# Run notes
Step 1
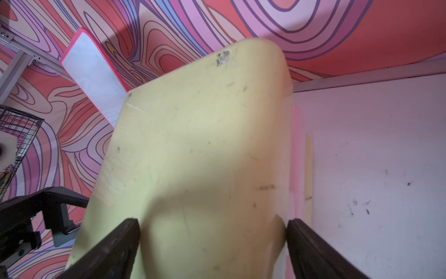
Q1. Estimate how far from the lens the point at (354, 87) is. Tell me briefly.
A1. 26.3 cm.

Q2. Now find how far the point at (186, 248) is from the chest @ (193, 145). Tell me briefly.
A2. It's about 5.4 cm.

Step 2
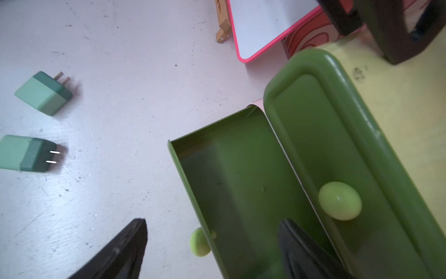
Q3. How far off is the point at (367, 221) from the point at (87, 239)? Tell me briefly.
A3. approx 31.1 cm

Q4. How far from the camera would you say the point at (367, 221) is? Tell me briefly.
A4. I'd estimate 10.9 cm.

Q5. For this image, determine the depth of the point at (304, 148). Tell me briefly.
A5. I'd estimate 13.1 cm.

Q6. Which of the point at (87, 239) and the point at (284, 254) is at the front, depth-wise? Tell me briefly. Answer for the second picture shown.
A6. Going with the point at (284, 254).

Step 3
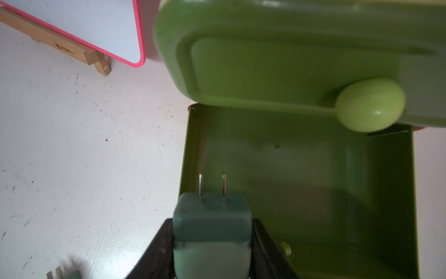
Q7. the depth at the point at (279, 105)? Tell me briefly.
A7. Roughly 9.8 cm.

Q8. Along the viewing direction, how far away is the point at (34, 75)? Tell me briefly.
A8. It's about 28.6 cm away.

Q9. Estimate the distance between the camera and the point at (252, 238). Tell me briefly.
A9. Somewhere near 8.1 cm.

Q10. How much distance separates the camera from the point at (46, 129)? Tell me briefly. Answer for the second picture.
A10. The point at (46, 129) sits about 23.2 cm away.

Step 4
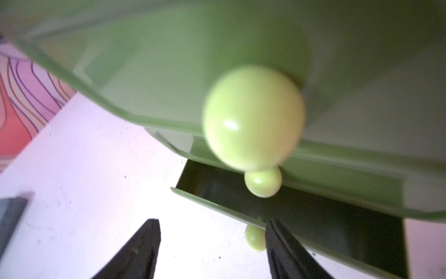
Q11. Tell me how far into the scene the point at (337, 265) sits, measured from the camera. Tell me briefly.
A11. Estimated at 15.2 cm.

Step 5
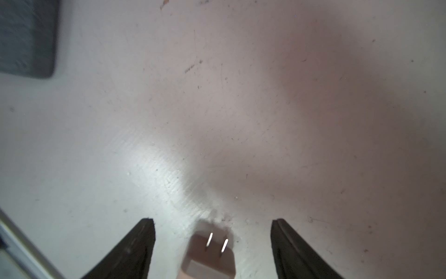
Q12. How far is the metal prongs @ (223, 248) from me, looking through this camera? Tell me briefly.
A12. Depth: 13.5 cm.

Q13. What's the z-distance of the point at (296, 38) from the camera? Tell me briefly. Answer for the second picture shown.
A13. The point at (296, 38) sits about 41.1 cm away.

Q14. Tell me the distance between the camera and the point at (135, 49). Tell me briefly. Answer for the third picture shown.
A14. It's about 21.5 cm away.

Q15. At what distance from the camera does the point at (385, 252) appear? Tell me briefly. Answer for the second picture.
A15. It's about 10.7 cm away.

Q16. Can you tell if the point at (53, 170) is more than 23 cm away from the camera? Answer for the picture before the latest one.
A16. yes

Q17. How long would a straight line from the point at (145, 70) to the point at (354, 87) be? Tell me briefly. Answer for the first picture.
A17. Around 50.0 cm, point to point.

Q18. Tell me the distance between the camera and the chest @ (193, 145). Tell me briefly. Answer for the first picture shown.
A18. It's about 10.1 cm away.

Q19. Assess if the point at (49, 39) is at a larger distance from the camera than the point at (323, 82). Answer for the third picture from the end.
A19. yes

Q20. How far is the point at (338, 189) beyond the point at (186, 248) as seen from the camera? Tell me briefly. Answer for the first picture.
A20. I'd say 14.5 cm.

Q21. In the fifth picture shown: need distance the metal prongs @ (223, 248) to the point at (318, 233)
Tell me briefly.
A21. I get 8.4 cm.

